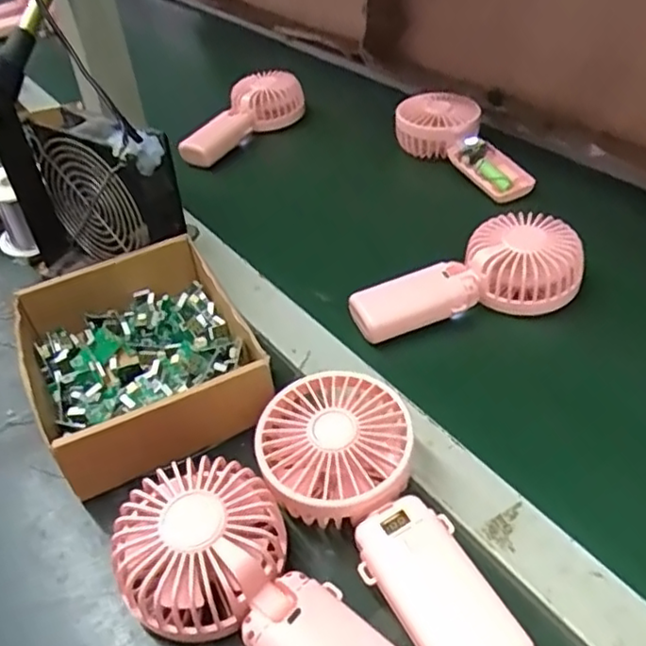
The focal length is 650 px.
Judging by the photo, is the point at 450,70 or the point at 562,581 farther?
the point at 450,70

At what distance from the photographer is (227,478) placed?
0.348 m

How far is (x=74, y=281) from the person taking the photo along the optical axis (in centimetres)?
48.6

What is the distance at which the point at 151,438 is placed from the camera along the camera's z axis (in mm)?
387

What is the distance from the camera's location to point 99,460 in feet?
1.253

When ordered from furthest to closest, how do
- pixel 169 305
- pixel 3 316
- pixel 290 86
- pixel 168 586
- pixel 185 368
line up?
1. pixel 290 86
2. pixel 3 316
3. pixel 169 305
4. pixel 185 368
5. pixel 168 586

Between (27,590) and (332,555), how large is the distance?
0.168 m

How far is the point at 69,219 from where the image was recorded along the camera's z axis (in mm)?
559

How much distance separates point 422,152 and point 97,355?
0.398 meters

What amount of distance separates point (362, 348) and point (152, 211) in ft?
0.670

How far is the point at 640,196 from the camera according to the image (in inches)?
22.32

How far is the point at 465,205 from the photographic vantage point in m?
0.783

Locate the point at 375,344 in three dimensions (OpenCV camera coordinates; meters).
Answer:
(0.040, 0.016, 0.488)

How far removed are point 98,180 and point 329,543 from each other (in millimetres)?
325

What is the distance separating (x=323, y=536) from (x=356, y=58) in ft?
2.351

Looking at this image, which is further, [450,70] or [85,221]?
[450,70]

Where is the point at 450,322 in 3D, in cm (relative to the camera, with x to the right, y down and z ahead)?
(9.7, -0.1, 49.9)

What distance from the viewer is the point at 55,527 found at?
15.39 inches

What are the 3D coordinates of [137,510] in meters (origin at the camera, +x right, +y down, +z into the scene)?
(-0.096, 0.097, 0.336)

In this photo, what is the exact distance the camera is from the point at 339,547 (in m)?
0.367

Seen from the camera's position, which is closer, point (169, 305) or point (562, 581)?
point (562, 581)

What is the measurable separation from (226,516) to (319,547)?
62mm

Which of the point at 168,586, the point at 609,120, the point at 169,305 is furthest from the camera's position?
the point at 609,120
